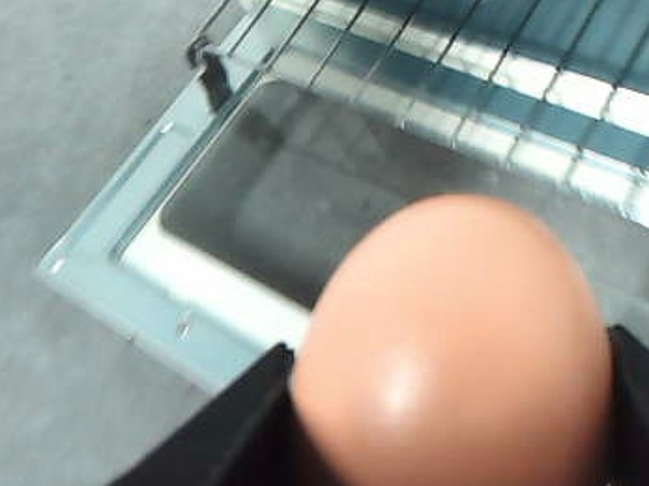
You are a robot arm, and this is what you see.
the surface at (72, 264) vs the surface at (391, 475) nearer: the surface at (391, 475)
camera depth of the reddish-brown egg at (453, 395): 9.3cm
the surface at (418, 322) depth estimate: 9.7cm
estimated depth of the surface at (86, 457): 39.3cm
